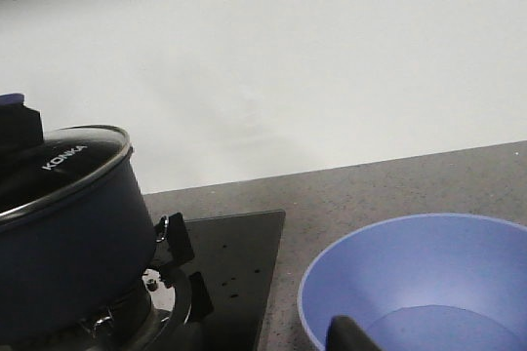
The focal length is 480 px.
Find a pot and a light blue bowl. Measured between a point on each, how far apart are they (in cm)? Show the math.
Pot: pixel (53, 238), depth: about 28.6 cm
Light blue bowl: pixel (463, 296), depth: about 32.4 cm
Gap in the image plane: about 26.2 cm
Depth gap = 32.4 - 28.6 = 3.8 cm
Distance = sqrt(gap in the image plane^2 + depth gap^2) = sqrt(26.2^2 + 3.8^2) = 26.5 cm
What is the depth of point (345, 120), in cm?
58.1
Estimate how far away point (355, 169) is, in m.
0.583
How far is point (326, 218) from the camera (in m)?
0.498
